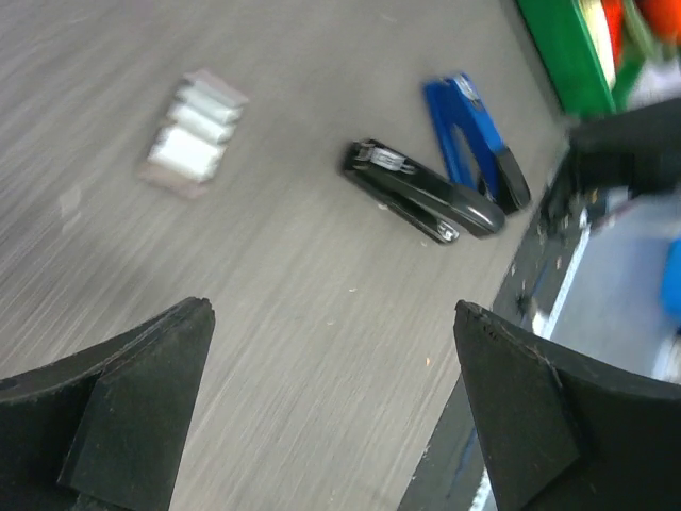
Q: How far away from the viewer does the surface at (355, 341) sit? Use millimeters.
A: 368 millimeters.
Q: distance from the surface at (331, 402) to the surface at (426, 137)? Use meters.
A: 0.266 meters.
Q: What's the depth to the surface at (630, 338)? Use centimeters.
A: 69.6 centimeters.
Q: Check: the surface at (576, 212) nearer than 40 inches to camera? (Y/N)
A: Y.
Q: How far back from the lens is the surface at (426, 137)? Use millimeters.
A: 414 millimeters.
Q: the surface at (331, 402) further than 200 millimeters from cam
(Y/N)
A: Y.
